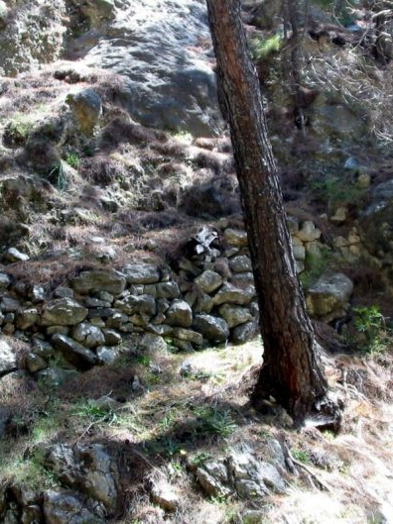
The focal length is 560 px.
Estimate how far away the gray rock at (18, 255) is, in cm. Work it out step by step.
Edge pixels: (7, 248), (28, 260)
Physical size ≈ 26.6 cm
Apparent size = √((28 - 7)² + (260 - 248)²) = 24 px
Distance = focal length · physical size / apparent size = 560 · 26.6 / 24 = 620.7 cm
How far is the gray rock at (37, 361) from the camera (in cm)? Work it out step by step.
Edge pixels: (24, 363), (47, 363)
Physical size ≈ 20.4 cm
Apparent size = 47 - 24 = 23 px
Distance = focal length · physical size / apparent size = 560 · 20.4 / 23 = 496.7 cm
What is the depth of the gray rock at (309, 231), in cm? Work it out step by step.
Edge pixels: (301, 224), (319, 237)
Physical size ≈ 29.8 cm
Apparent size = √((319 - 301)² + (237 - 224)²) = 22 px
Distance = focal length · physical size / apparent size = 560 · 29.8 / 22 = 758.5 cm
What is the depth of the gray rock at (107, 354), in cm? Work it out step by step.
Edge pixels: (96, 355), (119, 355)
Physical size ≈ 22.1 cm
Apparent size = 119 - 96 = 23 px
Distance = focal length · physical size / apparent size = 560 · 22.1 / 23 = 538.1 cm
